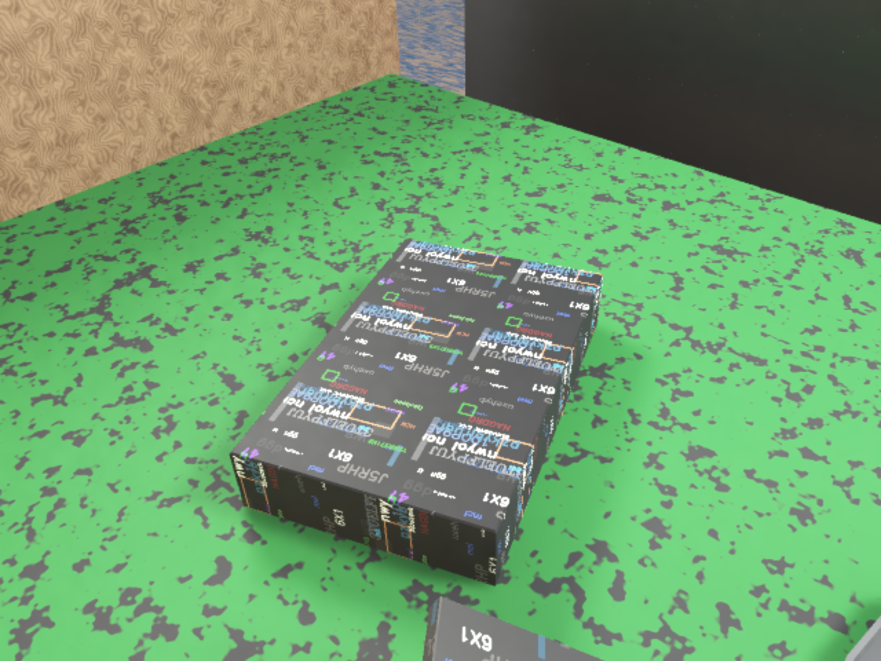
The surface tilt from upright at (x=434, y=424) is 90 degrees.
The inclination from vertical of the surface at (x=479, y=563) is 0 degrees.
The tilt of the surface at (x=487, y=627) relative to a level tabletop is 28 degrees.
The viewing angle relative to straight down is 52 degrees.
